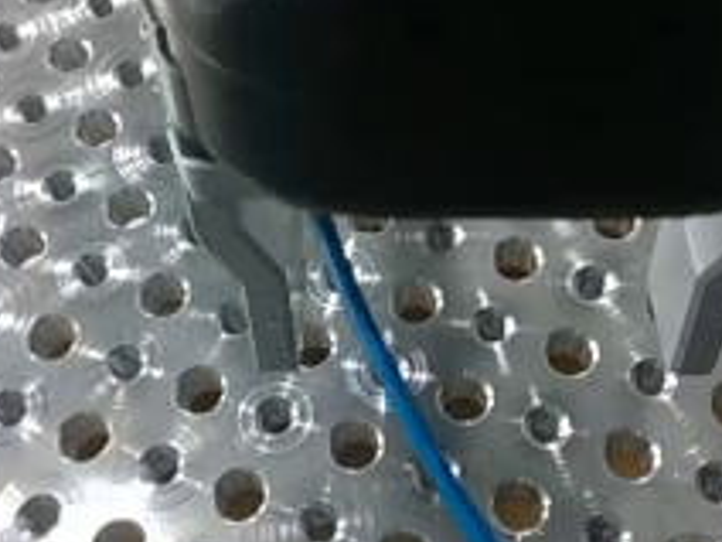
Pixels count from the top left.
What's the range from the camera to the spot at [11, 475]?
0.172 m
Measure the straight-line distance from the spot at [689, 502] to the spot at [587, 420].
0.020 m
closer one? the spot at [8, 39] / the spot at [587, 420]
the spot at [587, 420]
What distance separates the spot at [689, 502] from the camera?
0.161 m
